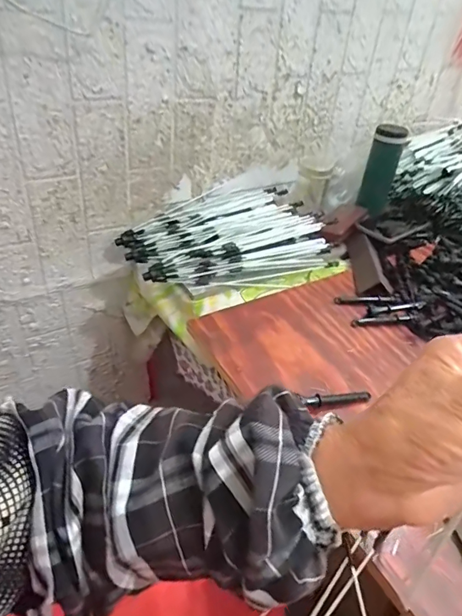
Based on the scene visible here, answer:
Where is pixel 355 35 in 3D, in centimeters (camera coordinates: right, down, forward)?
(22.0, -48.2, 73.8)

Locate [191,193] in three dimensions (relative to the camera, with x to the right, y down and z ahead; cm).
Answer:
(-7.2, -20.5, 75.0)

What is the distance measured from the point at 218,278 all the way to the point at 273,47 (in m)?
0.379

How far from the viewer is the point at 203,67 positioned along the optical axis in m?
0.628

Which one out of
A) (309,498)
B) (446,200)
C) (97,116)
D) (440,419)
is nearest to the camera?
(440,419)

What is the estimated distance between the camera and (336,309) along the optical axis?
0.623m

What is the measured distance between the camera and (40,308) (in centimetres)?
71.5

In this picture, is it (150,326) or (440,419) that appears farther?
(150,326)

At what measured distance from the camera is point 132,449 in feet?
0.785

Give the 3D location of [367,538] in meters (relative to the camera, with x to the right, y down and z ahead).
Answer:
(0.119, 0.201, 0.364)

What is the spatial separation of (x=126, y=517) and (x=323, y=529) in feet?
0.336

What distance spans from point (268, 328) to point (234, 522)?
0.388 m

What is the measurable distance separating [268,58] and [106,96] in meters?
0.273

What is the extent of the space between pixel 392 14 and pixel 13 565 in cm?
94.9

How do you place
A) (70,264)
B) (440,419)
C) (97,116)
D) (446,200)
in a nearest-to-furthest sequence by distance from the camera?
1. (440,419)
2. (97,116)
3. (70,264)
4. (446,200)

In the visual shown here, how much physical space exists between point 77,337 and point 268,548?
2.287 ft

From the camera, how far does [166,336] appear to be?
77.3 centimetres

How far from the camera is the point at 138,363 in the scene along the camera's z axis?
0.781 meters

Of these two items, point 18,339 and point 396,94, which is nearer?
point 18,339

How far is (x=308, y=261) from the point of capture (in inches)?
27.84

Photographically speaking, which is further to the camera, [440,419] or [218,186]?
[218,186]

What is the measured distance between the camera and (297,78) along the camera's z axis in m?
0.724

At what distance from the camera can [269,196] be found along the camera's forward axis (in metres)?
0.790
